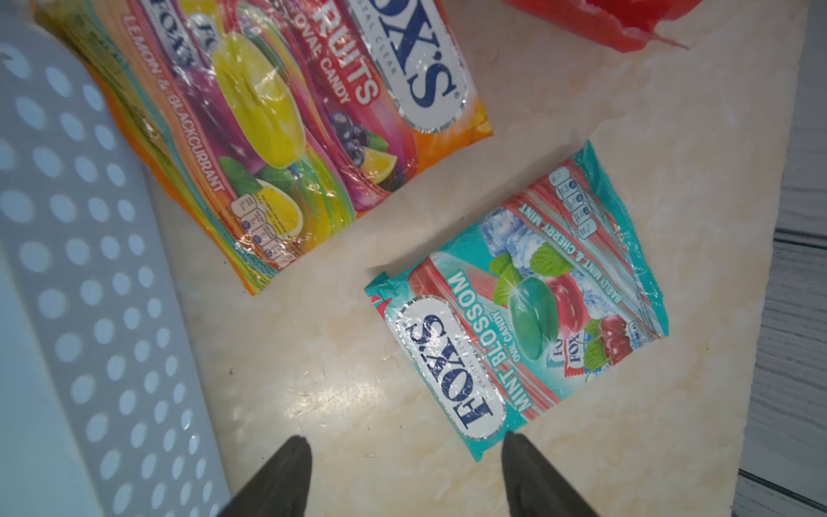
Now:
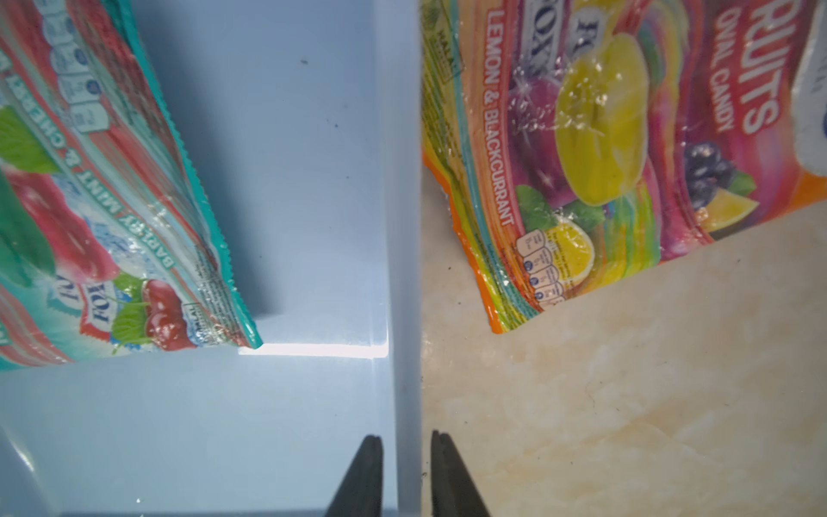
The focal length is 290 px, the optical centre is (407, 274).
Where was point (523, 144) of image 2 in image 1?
[212, 123]
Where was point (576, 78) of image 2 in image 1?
[221, 67]
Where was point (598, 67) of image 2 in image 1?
[237, 59]
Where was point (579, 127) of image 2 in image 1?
[248, 106]
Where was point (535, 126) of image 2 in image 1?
[213, 107]
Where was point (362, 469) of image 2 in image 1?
on the gripper
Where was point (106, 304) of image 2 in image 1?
out of view
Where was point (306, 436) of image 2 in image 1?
hidden
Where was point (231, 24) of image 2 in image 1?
out of view
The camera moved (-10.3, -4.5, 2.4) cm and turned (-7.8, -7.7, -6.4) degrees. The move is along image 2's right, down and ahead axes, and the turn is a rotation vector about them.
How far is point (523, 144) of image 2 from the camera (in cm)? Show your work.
In image 1: (212, 123)
Lens distortion: small, but non-square pixels can throw off triangulation
Estimated depth ≈ 10.3 cm
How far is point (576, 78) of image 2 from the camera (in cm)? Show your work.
In image 1: (221, 67)
Lens distortion: small, but non-square pixels can throw off triangulation
Estimated depth ≈ 9.2 cm
